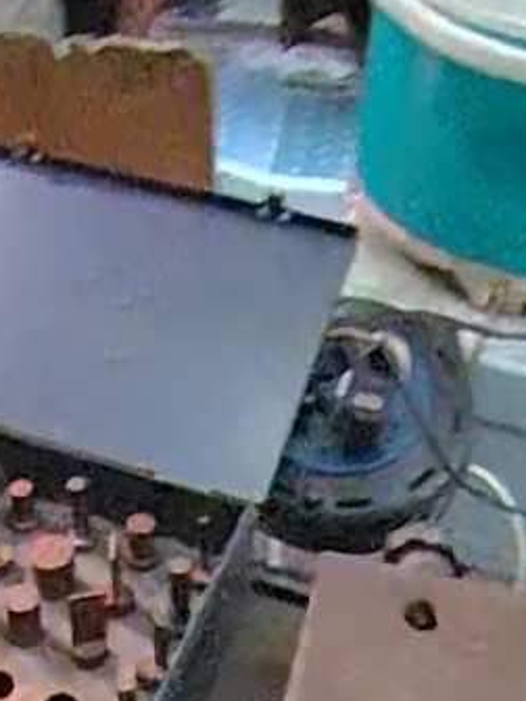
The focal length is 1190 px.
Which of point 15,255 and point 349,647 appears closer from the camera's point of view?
point 349,647

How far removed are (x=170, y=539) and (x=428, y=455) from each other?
6.45 inches

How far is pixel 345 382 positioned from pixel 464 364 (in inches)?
6.04

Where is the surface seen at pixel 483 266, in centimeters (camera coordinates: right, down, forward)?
(15.2, -5.8, 83.1)

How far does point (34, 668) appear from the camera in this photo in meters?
0.628

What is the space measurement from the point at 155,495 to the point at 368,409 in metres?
0.133

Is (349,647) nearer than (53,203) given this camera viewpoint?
Yes

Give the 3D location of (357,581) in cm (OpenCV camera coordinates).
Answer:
(4.7, 11.4, 58.3)

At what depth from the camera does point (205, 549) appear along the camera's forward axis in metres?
0.665

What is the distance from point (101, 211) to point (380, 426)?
223mm

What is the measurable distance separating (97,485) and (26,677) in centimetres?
11.7

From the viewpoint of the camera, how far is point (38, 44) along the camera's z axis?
2.215 meters

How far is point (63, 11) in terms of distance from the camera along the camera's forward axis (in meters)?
2.322

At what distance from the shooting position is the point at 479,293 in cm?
84.0

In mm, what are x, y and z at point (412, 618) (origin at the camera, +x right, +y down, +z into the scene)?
(73, 131, 576)

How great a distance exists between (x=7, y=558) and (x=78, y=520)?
4.5 cm

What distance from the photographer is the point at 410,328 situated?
75.8 centimetres

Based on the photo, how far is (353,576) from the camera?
1.921 feet

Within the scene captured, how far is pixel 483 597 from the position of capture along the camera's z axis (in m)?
0.635

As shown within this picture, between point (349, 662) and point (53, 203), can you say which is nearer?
point (349, 662)

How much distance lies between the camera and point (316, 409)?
69.7cm
